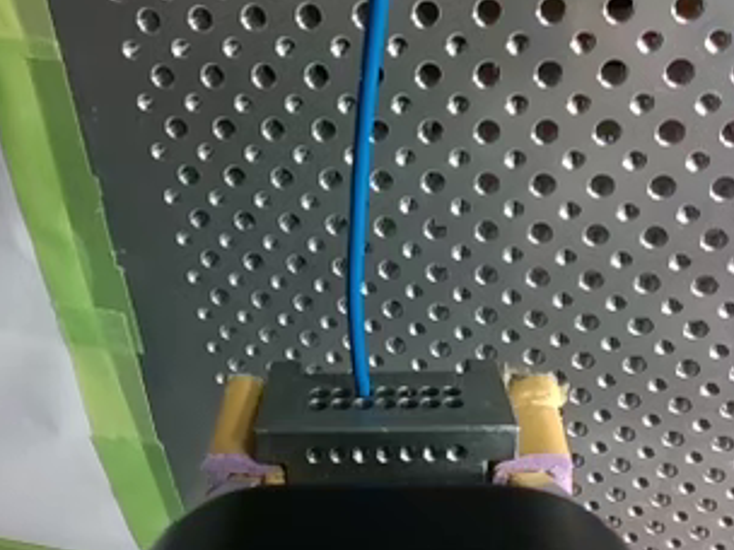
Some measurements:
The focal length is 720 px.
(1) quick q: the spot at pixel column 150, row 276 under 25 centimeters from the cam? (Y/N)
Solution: N
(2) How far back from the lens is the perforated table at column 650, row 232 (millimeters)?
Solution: Approx. 265 millimeters
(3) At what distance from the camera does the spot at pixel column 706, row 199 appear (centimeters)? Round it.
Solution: Approx. 25 centimeters
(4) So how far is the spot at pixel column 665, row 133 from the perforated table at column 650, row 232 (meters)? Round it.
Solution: Approx. 0.04 meters
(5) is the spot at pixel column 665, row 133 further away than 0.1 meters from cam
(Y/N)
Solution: Y
